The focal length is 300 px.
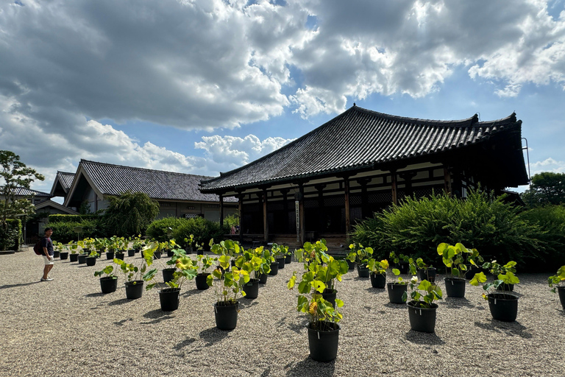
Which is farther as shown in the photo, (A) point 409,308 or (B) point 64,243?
(B) point 64,243

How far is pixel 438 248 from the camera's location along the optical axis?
423cm

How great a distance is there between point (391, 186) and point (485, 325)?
7.06 m

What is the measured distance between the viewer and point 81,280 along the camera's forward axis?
7.65 metres

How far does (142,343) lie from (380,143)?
432 inches

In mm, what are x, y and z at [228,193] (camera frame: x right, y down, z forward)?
(-3313, 293, 18469)

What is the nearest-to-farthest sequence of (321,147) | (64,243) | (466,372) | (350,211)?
(466,372) < (350,211) < (321,147) < (64,243)

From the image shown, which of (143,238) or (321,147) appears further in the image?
(143,238)

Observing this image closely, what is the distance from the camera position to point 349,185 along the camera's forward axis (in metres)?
12.9

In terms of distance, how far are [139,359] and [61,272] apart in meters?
8.20

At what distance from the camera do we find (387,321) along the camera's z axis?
404 cm

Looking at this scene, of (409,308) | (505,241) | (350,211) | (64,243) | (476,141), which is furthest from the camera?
(64,243)

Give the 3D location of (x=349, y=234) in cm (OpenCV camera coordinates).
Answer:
(226, 154, 1012)

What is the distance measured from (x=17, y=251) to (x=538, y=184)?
188 ft

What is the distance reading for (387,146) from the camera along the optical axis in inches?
452

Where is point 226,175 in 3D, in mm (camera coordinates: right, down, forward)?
(-3515, -804, 18828)

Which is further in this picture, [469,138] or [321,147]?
[321,147]

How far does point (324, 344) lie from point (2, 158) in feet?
67.7

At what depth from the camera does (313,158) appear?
1393 cm

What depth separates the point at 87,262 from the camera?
10.5 m

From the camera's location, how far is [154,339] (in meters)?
3.58

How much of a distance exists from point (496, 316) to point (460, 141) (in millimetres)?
6217

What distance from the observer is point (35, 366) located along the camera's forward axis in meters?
2.99
